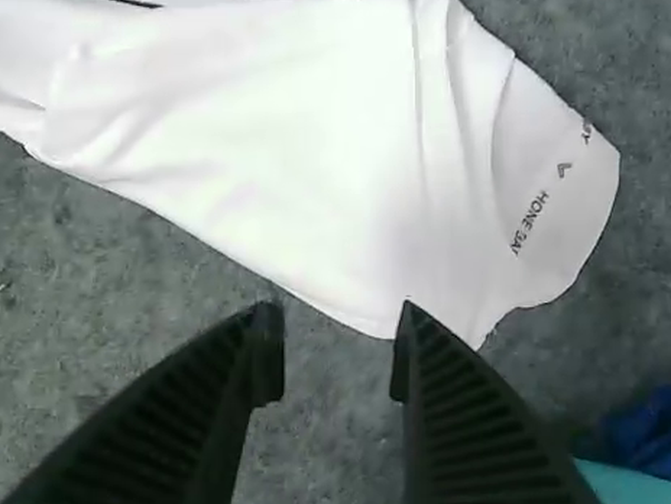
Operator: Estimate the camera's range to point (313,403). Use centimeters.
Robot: 24.4 centimeters
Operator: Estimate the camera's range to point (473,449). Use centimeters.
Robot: 9.3 centimeters
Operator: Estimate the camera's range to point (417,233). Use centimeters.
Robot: 23.0 centimeters
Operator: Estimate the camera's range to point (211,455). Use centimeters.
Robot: 9.4 centimeters
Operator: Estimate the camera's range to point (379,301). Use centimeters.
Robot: 23.2 centimeters
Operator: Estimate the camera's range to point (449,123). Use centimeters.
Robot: 22.4 centimeters
